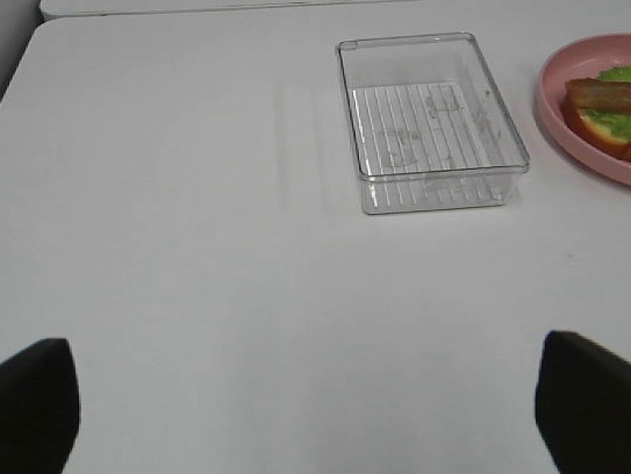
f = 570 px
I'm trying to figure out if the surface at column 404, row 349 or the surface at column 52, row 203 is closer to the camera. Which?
The surface at column 404, row 349
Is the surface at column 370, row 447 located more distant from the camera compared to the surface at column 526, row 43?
No
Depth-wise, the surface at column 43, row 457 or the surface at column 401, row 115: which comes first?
The surface at column 43, row 457
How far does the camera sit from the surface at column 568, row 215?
About 47.4 centimeters
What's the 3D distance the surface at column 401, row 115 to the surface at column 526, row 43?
About 18.7 centimeters
